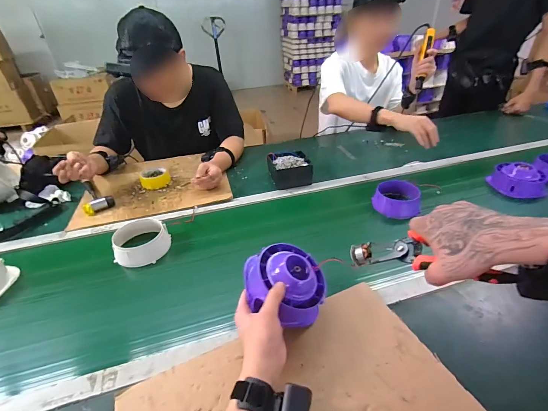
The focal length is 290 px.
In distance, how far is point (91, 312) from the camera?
2.194 feet

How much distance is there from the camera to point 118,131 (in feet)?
3.65

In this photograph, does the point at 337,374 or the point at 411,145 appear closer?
the point at 337,374

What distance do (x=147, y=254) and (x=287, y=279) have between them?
1.246ft

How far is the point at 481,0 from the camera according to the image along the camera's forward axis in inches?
51.68

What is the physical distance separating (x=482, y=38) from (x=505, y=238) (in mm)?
1603

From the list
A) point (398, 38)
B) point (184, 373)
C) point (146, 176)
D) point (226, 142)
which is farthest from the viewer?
point (398, 38)

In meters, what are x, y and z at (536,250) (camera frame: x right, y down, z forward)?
(0.244, 0.042, 0.262)

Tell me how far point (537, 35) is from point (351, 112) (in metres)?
1.04

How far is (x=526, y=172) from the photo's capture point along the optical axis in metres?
0.84

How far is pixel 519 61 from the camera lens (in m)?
1.33

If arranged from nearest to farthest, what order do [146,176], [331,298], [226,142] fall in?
1. [331,298]
2. [146,176]
3. [226,142]

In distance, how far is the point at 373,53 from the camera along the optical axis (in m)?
1.14

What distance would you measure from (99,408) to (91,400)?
0.78 inches

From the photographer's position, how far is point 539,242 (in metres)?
0.26

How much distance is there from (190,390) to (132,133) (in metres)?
0.99

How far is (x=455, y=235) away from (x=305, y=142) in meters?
1.00

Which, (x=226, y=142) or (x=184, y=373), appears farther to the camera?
(x=226, y=142)

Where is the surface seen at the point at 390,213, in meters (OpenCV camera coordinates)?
(0.317, 0.021, 0.780)

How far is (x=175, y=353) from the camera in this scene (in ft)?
1.59

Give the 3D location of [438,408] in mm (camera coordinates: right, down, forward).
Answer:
(224, 275, 389)

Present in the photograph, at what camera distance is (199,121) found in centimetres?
109.8

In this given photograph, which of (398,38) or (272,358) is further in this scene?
(398,38)
